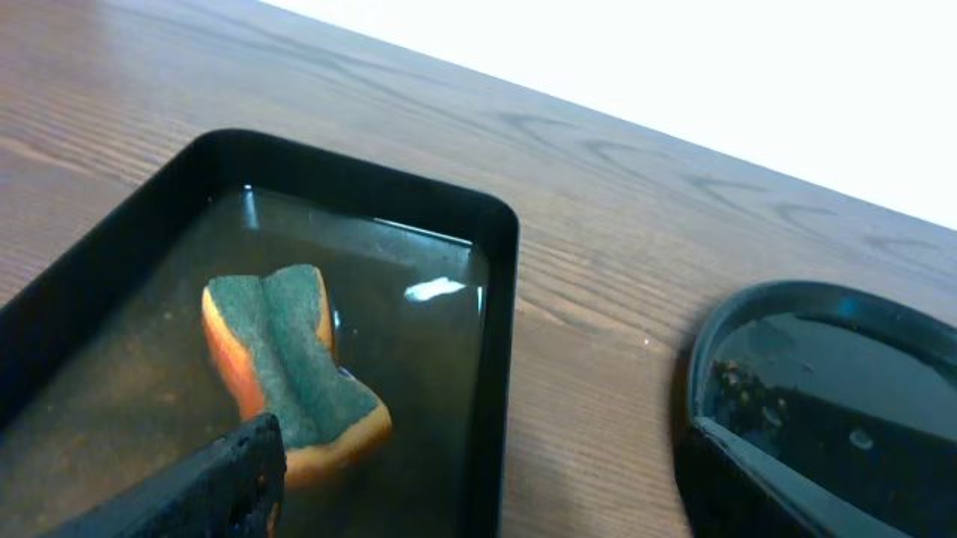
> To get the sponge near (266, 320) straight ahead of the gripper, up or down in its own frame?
down
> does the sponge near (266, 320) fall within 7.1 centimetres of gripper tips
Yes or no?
no
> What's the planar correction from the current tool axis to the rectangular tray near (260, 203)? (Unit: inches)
left 5.4 inches, down 0.9 inches
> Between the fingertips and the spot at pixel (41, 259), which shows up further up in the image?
the spot at pixel (41, 259)
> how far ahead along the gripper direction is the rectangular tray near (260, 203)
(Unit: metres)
0.216 metres
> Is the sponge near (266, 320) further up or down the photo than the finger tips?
up
